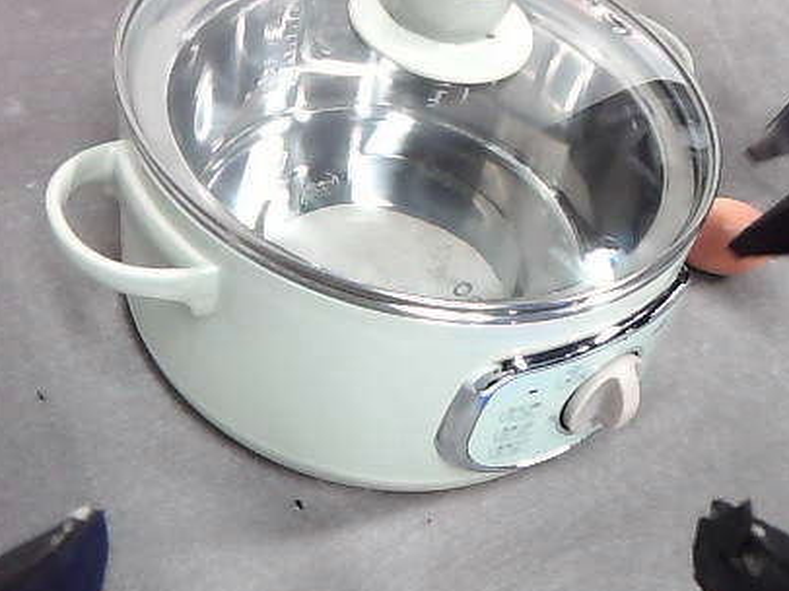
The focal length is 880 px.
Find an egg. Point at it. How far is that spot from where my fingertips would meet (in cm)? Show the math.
Where the fingertips would meet: pixel (406, 534), depth ≈ 13.3 cm
Egg: pixel (723, 240), depth ≈ 48.8 cm
Ahead = object depth − fingertip depth = 48.8 − 13.3 = 35.5 cm
Right of the fingertips ≈ 17.5 cm
Down from the fingertips ≈ -9.1 cm
Total distance = √(ahead² + right² + down²) = √(35.5² + 17.5² + (-9.1)²) = 40.6 cm
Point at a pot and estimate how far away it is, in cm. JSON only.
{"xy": [393, 220], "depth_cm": 47.9}
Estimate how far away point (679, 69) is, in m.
0.388
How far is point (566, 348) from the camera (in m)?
0.312
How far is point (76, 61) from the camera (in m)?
0.530
